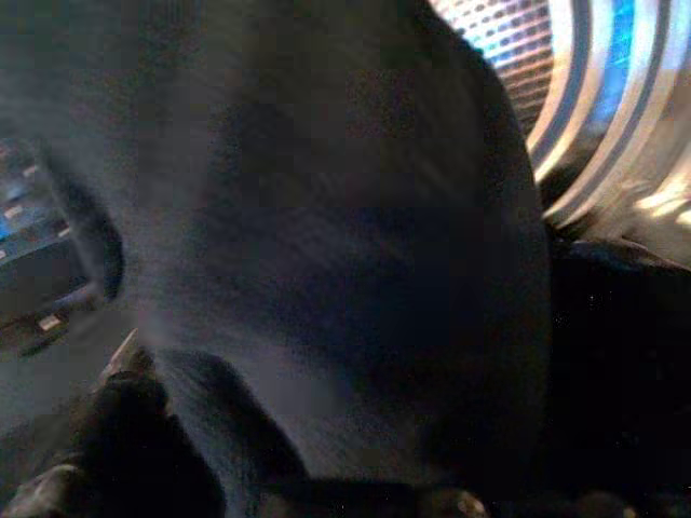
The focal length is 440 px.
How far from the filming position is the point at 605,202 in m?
0.41

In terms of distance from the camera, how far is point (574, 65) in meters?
0.40

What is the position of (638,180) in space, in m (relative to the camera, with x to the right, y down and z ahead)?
(0.261, -0.065, 0.388)

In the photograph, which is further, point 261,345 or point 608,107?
point 608,107

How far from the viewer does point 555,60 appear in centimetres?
41.1

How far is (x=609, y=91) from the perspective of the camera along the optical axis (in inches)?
15.23

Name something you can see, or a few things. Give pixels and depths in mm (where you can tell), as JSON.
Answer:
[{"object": "drum", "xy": [604, 119], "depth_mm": 395}, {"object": "dark garment", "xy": [356, 269]}]

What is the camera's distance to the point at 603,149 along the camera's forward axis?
40.0 centimetres

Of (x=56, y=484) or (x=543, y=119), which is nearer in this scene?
(x=56, y=484)

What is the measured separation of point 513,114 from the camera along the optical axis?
0.234 ft

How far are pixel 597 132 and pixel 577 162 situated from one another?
0.103 ft

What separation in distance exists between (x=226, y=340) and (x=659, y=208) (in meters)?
0.45

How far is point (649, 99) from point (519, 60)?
12.1 centimetres

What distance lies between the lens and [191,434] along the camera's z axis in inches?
2.20

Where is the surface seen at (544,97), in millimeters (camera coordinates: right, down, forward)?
(194, -153, 426)

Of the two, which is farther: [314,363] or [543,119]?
[543,119]

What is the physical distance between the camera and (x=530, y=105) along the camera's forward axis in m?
0.44
